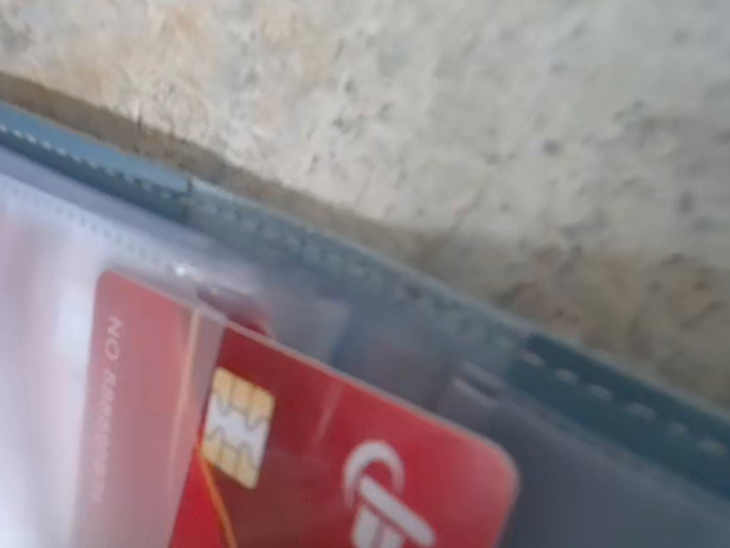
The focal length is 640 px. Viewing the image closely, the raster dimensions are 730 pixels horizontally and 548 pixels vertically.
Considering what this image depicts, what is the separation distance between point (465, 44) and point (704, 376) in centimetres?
4.0

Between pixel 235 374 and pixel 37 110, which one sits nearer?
pixel 235 374

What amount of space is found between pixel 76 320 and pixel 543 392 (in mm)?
58

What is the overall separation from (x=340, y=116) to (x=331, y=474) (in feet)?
0.133

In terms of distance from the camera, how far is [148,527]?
7.9 centimetres

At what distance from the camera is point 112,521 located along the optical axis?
81 millimetres

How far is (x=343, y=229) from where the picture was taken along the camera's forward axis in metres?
0.086

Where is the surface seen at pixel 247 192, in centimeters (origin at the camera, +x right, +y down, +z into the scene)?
(-1.6, -1.0, 8.9)

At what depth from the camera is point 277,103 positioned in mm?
86

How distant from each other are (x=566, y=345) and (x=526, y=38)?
0.030m

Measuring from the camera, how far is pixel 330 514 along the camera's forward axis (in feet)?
0.225

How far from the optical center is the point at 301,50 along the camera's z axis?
0.279ft

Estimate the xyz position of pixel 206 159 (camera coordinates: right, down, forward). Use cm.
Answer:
(-2.2, -1.5, 9.0)

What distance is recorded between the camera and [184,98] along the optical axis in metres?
0.089

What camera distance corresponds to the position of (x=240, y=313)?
7.7 centimetres

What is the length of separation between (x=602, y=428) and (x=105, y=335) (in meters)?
0.057

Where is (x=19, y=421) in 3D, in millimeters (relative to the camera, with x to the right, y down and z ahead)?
(-53, 21, 89)

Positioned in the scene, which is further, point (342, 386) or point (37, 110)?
point (37, 110)

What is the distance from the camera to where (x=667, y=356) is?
0.080 metres
